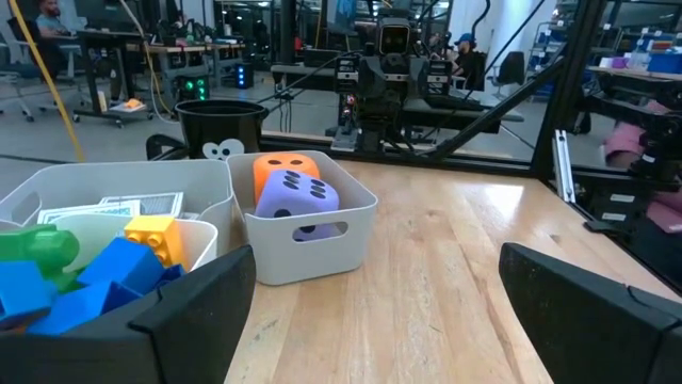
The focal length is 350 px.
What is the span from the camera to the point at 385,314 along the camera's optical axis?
0.33m

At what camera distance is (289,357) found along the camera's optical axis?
27.7 centimetres

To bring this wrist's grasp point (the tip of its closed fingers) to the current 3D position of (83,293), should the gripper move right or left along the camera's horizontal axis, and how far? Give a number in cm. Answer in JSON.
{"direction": "left", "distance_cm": 16.5}

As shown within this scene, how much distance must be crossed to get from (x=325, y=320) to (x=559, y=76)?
63.3 centimetres

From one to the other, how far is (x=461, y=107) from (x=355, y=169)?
508mm

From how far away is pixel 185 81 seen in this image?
4464mm

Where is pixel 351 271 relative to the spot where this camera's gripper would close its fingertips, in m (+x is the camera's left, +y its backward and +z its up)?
(0.002, -0.277, -0.066)

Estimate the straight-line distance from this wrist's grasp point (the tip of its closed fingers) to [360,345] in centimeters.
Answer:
21.5

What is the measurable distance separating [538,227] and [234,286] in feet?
1.75

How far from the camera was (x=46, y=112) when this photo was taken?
3962 mm

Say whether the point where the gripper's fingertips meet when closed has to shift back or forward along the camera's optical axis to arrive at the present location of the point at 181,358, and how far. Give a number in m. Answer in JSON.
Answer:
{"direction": "back", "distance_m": 0.042}

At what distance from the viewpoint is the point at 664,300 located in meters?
0.07

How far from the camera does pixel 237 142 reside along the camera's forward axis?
55.9 centimetres

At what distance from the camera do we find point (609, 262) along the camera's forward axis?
440mm

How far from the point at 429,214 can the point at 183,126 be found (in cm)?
41.5

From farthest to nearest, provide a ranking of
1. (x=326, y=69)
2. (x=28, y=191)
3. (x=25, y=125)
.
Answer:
(x=25, y=125), (x=326, y=69), (x=28, y=191)

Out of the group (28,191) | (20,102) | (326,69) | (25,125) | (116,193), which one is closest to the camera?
(28,191)

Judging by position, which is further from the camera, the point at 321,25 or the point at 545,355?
the point at 321,25

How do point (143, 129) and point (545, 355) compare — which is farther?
point (143, 129)

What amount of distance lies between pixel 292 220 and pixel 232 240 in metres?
0.13

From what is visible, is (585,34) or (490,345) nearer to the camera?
(490,345)

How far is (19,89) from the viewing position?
4060 millimetres

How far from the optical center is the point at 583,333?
0.242ft

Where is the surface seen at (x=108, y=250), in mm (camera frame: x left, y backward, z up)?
(171, -249, -40)

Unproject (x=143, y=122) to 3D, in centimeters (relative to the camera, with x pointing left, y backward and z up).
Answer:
(231.2, -395.0, 84.6)

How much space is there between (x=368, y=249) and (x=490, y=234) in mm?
186

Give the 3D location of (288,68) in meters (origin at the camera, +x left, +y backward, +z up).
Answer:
(0.180, -1.117, 0.411)
